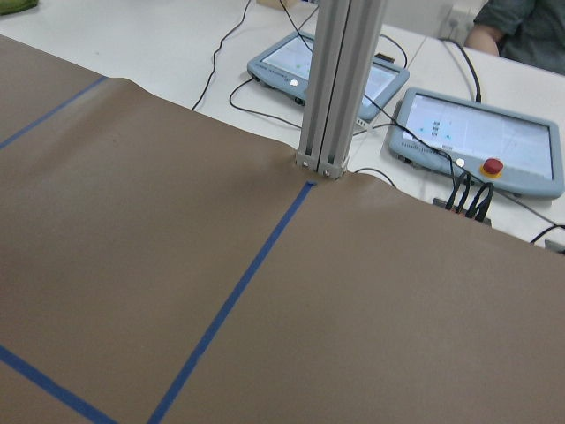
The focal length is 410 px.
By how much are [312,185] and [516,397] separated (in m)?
0.321

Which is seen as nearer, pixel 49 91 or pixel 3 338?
pixel 3 338

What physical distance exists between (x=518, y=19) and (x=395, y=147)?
72.0 centimetres

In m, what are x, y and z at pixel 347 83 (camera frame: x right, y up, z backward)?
(0.069, 0.138, -0.444)

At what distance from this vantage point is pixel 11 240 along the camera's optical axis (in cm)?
46.2

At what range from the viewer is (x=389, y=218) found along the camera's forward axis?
51.9 centimetres

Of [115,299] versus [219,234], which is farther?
[219,234]

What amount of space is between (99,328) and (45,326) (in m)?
0.052

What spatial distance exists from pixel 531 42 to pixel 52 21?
1.242 metres

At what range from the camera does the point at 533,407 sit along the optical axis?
1.254 ft

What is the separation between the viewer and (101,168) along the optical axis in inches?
21.34

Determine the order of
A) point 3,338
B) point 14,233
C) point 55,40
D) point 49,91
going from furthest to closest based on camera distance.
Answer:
point 55,40 → point 49,91 → point 14,233 → point 3,338

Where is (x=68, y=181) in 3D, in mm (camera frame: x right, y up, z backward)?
(-276, 37, -524)

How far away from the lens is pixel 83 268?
0.445 m

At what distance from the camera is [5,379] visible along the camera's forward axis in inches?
14.48

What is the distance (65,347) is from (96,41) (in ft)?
2.569

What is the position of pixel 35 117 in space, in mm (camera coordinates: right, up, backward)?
(-364, 136, -598)

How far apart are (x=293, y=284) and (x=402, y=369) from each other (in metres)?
0.138

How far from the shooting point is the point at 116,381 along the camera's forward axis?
1.226 ft

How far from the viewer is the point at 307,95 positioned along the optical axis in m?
0.478

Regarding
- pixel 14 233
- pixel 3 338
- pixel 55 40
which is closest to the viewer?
pixel 3 338

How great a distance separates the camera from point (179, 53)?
927 millimetres

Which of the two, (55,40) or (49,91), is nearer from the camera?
(49,91)
